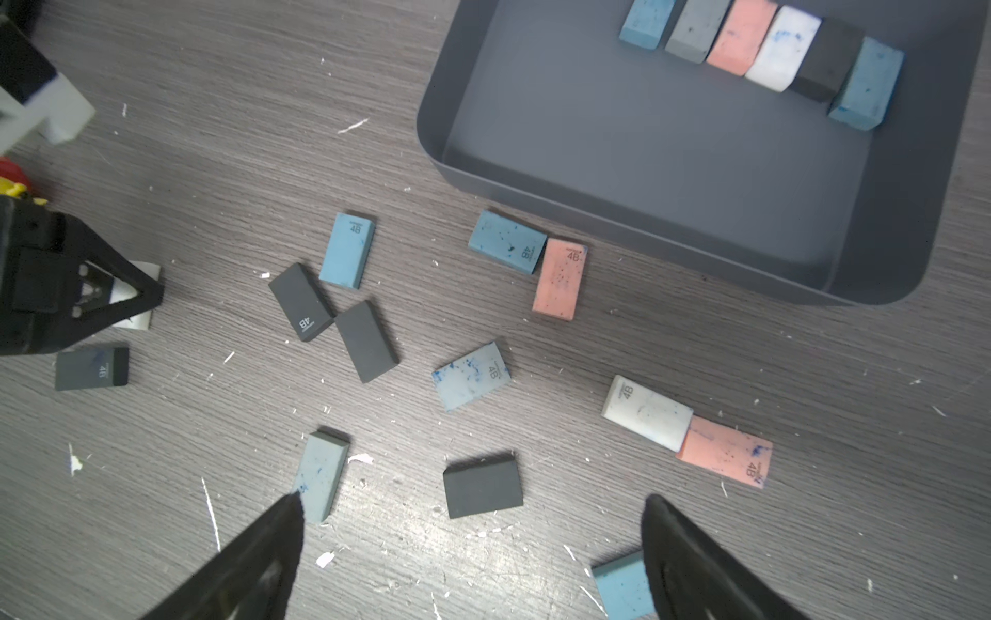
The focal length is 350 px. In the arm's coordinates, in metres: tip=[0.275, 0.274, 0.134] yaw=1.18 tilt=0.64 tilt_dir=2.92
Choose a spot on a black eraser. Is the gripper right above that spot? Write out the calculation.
Black eraser: at (483, 487)
Where the gripper would land: (508, 433)
Gap right in the image ~ -0.015 m
Gap up in the image ~ -0.028 m
Image right, in the arm's axes = (cos(yaw), sin(yaw)) = (cos(1.18), sin(1.18)) = (0.381, 0.925)
Image up, in the arm's axes = (-sin(yaw), cos(yaw)) = (-0.925, 0.381)
Move = gap right * image right + gap up * image up = -0.015 * (0.381, 0.925) + (-0.028) * (-0.925, 0.381) = (0.020, -0.025) m
Goal = tip + move = (0.275, 0.274) + (0.020, -0.025) = (0.295, 0.249) m
Distance to move = sqrt(0.020**2 + (-0.025)**2) = 0.032 m
Lined up (within 0.02 m)? 0.032 >= 0.02, so no
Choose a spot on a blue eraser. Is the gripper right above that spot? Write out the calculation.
Blue eraser: at (342, 269)
Where the gripper would land: (508, 433)
Gap right in the image ~ -0.108 m
Gap up in the image ~ 0.096 m
Image right, in the arm's axes = (cos(yaw), sin(yaw)) = (cos(1.18), sin(1.18)) = (0.381, 0.925)
Image up, in the arm's axes = (-sin(yaw), cos(yaw)) = (-0.925, 0.381)
Move = gap right * image right + gap up * image up = -0.108 * (0.381, 0.925) + 0.096 * (-0.925, 0.381) = (-0.130, -0.063) m
Goal = tip + move = (0.275, 0.274) + (-0.130, -0.063) = (0.145, 0.211) m
Distance to move = sqrt((-0.130)**2 + (-0.063)**2) = 0.144 m
Lined up (within 0.02 m)? 0.144 >= 0.02, so no
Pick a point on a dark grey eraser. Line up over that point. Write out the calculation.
Dark grey eraser: at (307, 311)
Where the gripper would land: (508, 433)
Gap right in the image ~ -0.130 m
Gap up in the image ~ 0.072 m
Image right, in the arm's axes = (cos(yaw), sin(yaw)) = (cos(1.18), sin(1.18)) = (0.381, 0.925)
Image up, in the arm's axes = (-sin(yaw), cos(yaw)) = (-0.925, 0.381)
Move = gap right * image right + gap up * image up = -0.130 * (0.381, 0.925) + 0.072 * (-0.925, 0.381) = (-0.116, -0.093) m
Goal = tip + move = (0.275, 0.274) + (-0.116, -0.093) = (0.159, 0.181) m
Distance to move = sqrt((-0.116)**2 + (-0.093)**2) = 0.149 m
Already lined up (within 0.02 m)? 0.149 >= 0.02, so no
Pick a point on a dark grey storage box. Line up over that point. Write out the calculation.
Dark grey storage box: at (710, 171)
Where the gripper would land: (508, 433)
Gap right in the image ~ 0.129 m
Gap up in the image ~ 0.152 m
Image right, in the arm's axes = (cos(yaw), sin(yaw)) = (cos(1.18), sin(1.18)) = (0.381, 0.925)
Image up, in the arm's axes = (-sin(yaw), cos(yaw)) = (-0.925, 0.381)
Move = gap right * image right + gap up * image up = 0.129 * (0.381, 0.925) + 0.152 * (-0.925, 0.381) = (-0.091, 0.177) m
Goal = tip + move = (0.275, 0.274) + (-0.091, 0.177) = (0.184, 0.451) m
Distance to move = sqrt((-0.091)**2 + 0.177**2) = 0.199 m
Already lined up (within 0.02 m)? 0.199 >= 0.02, so no
